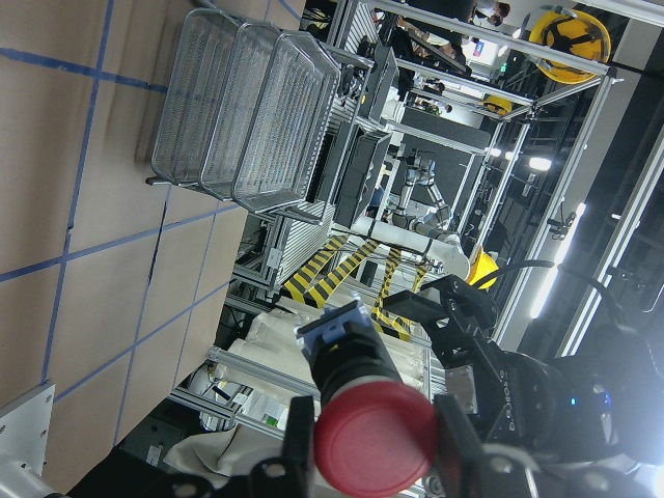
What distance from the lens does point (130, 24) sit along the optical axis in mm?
595

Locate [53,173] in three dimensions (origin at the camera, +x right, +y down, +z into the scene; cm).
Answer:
(-32.6, -9.0, 55.7)

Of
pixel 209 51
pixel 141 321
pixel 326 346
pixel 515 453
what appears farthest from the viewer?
pixel 141 321

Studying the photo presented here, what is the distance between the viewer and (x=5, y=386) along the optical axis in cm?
60.3

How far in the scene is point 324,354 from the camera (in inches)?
7.00

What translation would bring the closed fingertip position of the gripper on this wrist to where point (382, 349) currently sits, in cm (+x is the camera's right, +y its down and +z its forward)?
(0.5, -2.1, 1.9)

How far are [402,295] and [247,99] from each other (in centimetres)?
56.3

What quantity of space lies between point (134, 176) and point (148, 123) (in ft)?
0.268

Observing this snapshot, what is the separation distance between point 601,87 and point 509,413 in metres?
1.711

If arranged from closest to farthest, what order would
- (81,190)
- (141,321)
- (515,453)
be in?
(515,453), (81,190), (141,321)

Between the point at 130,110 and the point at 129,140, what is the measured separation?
43mm

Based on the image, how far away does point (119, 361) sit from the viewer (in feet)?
2.915

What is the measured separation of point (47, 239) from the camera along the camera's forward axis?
586 mm

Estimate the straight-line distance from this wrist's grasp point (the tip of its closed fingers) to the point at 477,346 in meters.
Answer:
0.167

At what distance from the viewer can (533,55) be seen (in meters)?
1.663

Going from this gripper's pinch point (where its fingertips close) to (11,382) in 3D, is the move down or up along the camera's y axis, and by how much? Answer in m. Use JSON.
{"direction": "down", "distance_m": 0.111}

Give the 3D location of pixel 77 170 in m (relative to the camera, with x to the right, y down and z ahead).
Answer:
(-0.319, -0.100, 0.595)

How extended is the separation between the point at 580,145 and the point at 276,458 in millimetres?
2025

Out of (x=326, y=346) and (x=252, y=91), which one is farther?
(x=252, y=91)

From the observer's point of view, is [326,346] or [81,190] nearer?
[326,346]

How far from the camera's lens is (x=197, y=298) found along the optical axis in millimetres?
1175

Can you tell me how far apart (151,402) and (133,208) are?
57.0 centimetres

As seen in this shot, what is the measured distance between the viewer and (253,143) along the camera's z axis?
2.373 ft

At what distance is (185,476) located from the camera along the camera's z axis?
0.335 feet

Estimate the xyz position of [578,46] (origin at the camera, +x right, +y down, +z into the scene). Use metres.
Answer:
(0.865, -0.728, 1.703)

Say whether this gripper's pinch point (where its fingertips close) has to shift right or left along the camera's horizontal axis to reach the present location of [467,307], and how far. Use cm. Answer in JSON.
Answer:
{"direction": "right", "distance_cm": 7.9}
